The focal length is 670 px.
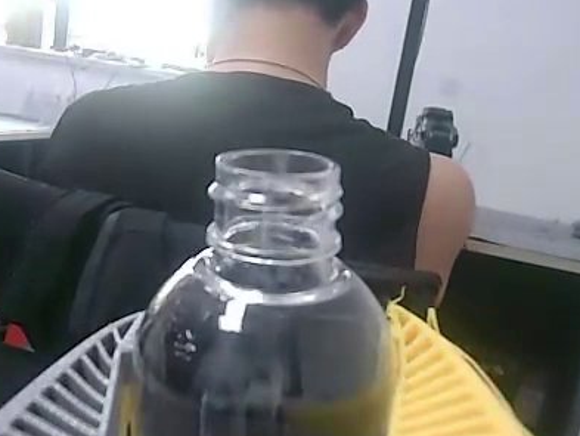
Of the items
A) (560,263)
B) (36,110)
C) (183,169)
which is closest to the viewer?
(183,169)

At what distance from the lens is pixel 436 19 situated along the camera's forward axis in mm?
2149

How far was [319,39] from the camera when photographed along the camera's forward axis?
28.78 inches

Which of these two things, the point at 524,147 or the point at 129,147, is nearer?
the point at 129,147

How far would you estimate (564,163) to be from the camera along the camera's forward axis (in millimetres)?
2077

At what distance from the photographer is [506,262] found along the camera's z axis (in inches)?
74.51

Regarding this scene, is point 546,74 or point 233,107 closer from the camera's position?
point 233,107

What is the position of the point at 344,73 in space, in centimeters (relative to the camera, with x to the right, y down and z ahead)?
(18.2, -48.5, 225.0)

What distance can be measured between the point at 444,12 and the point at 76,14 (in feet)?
4.314

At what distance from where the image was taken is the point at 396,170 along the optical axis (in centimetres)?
64.9

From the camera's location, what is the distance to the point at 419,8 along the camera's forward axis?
1.586 metres

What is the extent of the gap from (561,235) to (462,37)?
0.674 m

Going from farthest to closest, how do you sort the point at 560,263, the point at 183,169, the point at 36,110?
the point at 36,110, the point at 560,263, the point at 183,169

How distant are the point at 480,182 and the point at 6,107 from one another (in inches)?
68.71

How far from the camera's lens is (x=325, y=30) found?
2.400ft

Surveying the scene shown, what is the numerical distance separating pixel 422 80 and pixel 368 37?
22.7 cm

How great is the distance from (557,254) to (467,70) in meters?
0.685

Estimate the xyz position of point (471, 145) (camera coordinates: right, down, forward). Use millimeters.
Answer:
(577, -231, 2176)

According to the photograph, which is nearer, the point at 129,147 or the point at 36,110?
the point at 129,147

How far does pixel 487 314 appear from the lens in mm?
1937

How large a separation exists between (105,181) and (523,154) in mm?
1745

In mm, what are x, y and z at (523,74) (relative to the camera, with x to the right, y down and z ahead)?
(707, -436, 2085)

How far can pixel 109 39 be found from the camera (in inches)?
94.63
